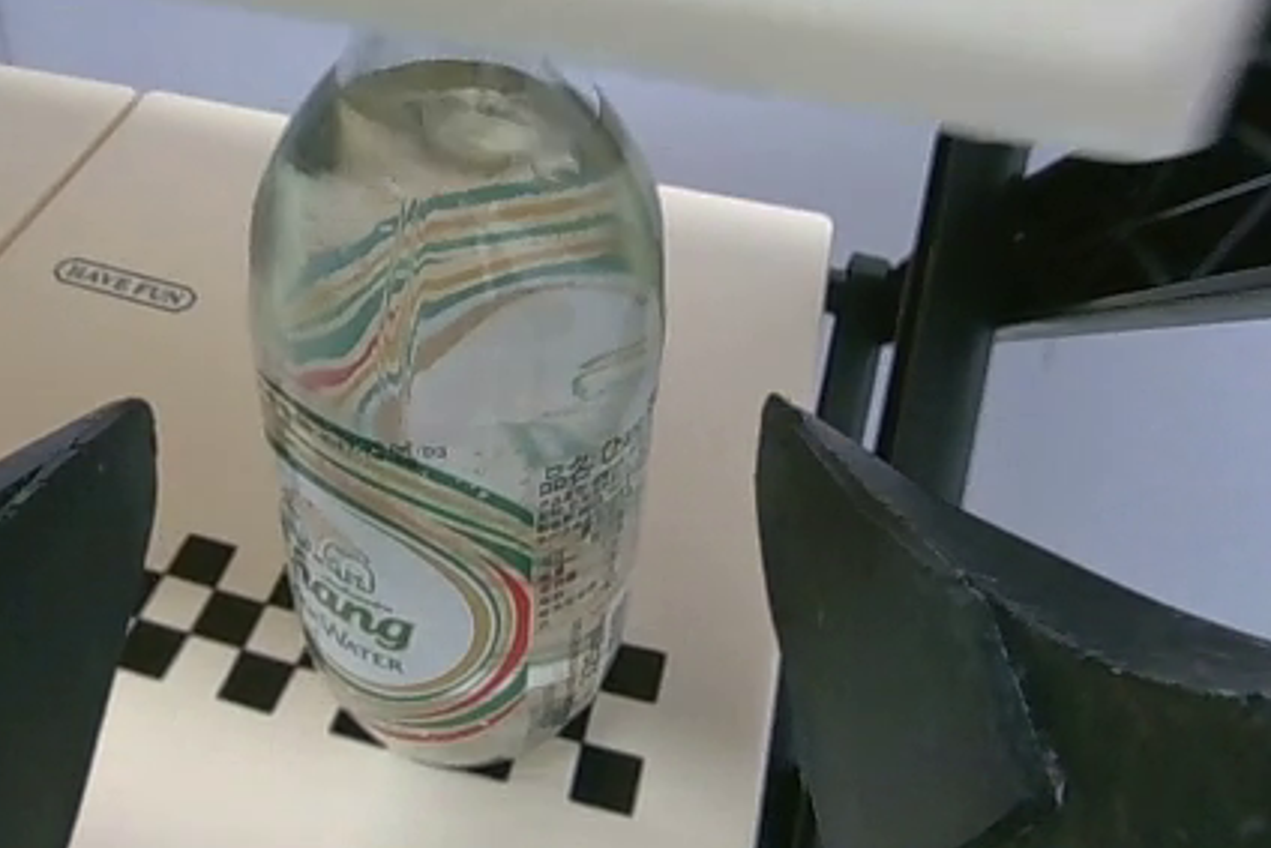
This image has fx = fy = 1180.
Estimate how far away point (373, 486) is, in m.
0.173
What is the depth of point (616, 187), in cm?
16.2
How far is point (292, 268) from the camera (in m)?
0.164
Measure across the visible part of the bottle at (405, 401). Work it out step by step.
Actual size: about 5.8 cm
Opposite edges: (265, 401), (651, 401)
Size in the image = 651 - 265 = 386 px
